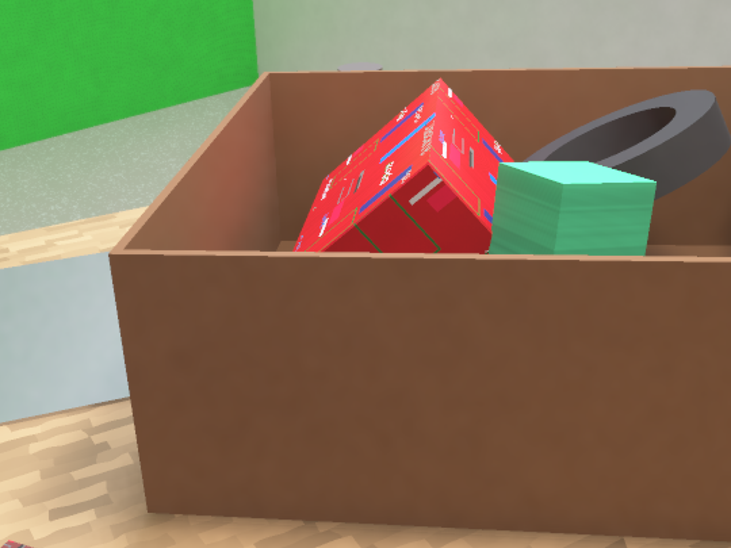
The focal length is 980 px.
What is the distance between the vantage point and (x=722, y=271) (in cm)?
34.1

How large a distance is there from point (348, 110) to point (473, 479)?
12.40 inches

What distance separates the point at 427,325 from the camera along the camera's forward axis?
36.1 cm

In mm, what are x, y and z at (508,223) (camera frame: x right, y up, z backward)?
(64, 22, -440)

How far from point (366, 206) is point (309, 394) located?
0.395ft

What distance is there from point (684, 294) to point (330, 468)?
5.98 inches

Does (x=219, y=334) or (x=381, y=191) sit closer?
(x=219, y=334)

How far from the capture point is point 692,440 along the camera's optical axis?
37.0 cm

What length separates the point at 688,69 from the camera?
603mm

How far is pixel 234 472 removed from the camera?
0.399 m

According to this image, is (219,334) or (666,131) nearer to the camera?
(219,334)

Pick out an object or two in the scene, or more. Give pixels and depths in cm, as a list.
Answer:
- cube (570, 210): 40.8 cm

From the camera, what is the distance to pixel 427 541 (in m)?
0.394

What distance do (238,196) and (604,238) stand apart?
0.220 metres

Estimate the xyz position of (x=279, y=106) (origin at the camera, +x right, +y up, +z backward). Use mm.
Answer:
(-56, 110, -638)

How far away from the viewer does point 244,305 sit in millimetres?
366

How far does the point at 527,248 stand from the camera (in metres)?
0.428
